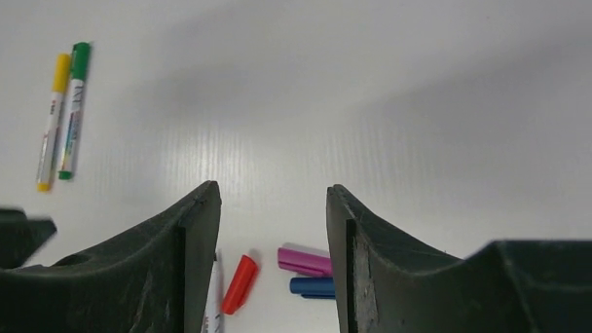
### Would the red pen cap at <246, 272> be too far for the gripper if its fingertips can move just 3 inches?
yes

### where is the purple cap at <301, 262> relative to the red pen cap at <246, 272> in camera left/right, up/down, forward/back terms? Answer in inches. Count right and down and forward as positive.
(+1.5, -0.4, -0.4)

